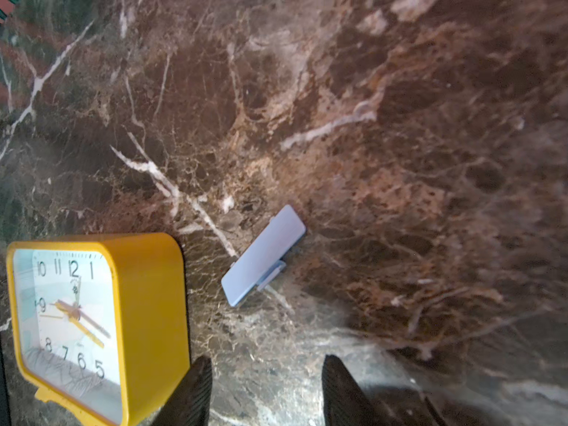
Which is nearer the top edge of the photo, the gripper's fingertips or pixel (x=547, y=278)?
pixel (x=547, y=278)
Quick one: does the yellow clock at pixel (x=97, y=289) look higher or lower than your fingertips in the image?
higher
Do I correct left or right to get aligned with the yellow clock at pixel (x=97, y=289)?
left
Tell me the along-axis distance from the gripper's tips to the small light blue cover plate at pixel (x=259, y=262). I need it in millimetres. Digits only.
42
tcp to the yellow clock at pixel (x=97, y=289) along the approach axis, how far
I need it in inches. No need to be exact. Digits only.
2
